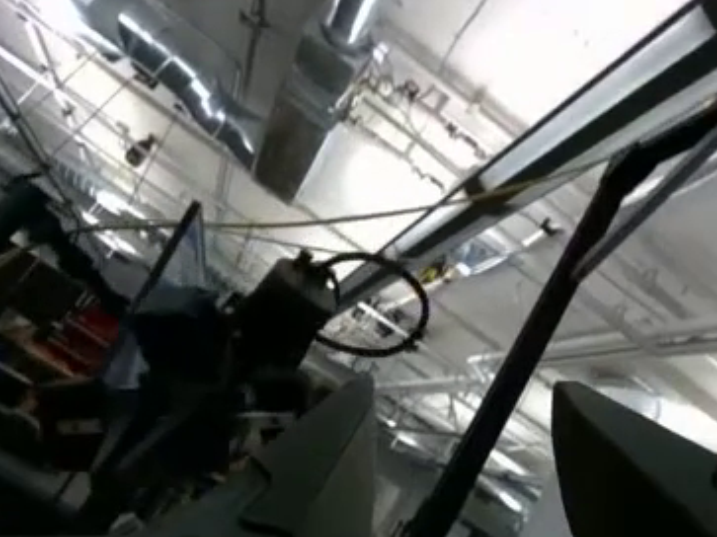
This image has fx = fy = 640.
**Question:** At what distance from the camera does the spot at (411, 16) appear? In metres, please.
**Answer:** It's 2.786m away.

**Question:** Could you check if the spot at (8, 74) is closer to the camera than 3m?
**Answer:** No

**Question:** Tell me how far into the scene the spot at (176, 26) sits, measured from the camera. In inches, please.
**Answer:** Roughly 161.3in from the viewpoint.

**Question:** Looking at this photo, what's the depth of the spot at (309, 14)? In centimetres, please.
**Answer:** I'd estimate 324.1cm.

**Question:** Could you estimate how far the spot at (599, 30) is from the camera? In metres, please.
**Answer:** 2.249m, roughly.

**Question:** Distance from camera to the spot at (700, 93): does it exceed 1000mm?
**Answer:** Yes

